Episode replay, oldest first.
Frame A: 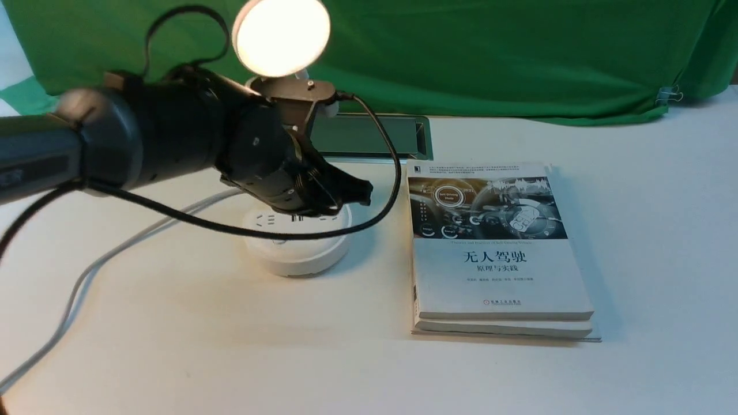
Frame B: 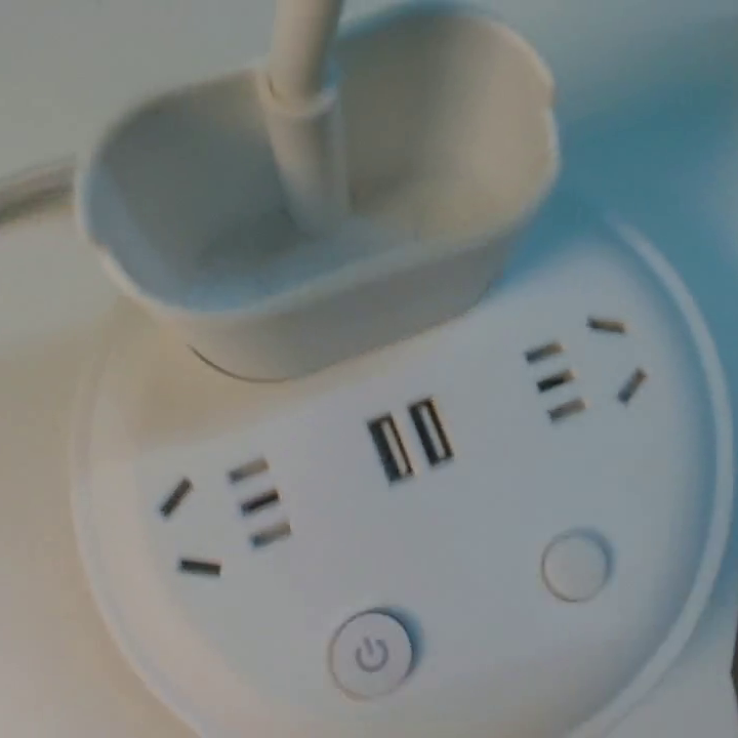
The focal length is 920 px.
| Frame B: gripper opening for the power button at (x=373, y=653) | 1.6 cm |
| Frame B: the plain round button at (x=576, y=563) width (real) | 1.4 cm |
